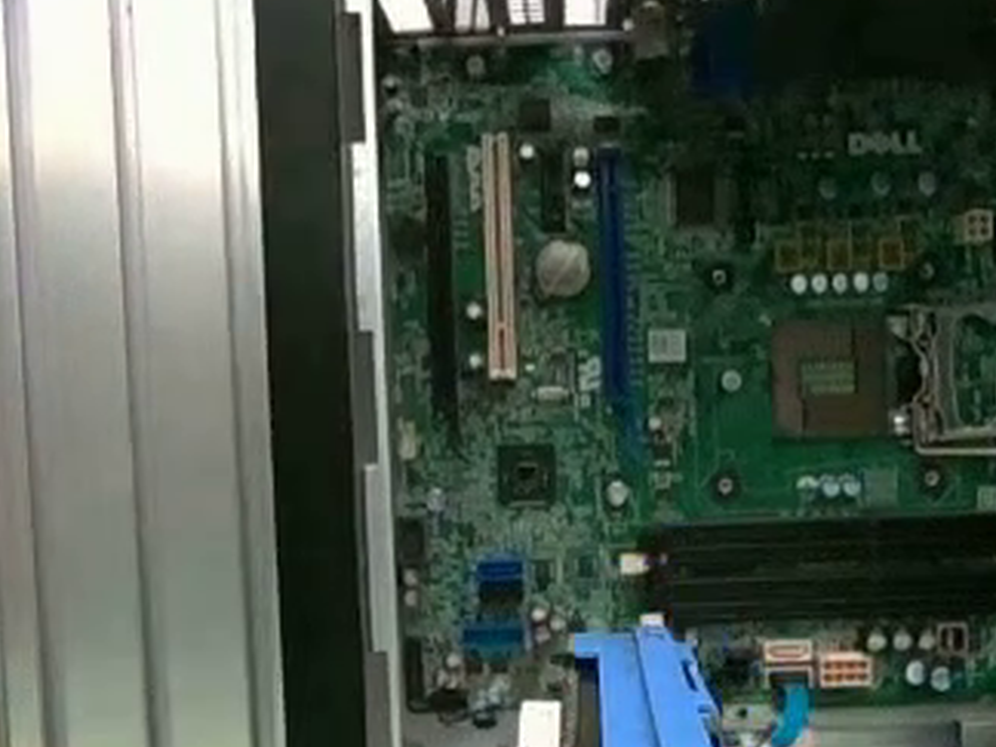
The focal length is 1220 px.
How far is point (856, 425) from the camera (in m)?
0.439
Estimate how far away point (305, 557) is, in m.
0.284
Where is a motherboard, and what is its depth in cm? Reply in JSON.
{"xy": [748, 367], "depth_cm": 44.0}
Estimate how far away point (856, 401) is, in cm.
43.9
